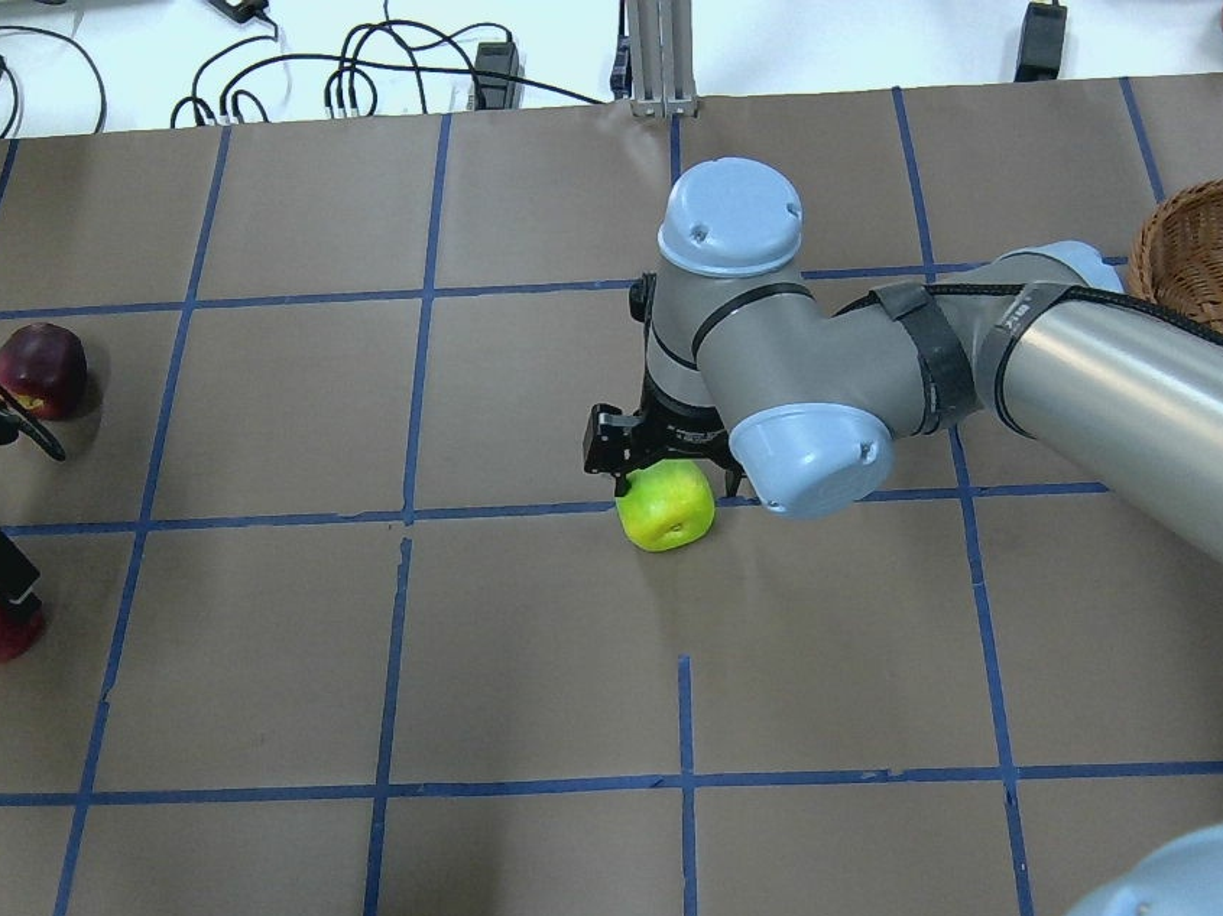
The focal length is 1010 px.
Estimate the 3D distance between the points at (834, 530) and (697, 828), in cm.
27.3
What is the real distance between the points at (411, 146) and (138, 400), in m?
0.387
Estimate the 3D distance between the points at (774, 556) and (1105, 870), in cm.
34.4
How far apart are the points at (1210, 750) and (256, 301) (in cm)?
93.8
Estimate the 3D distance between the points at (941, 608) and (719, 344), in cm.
39.2
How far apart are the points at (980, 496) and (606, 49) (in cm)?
73.8
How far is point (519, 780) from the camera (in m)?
0.795
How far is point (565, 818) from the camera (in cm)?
77.7
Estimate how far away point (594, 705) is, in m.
0.813
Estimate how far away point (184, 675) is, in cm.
84.2
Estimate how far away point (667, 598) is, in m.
0.848
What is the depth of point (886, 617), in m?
0.834
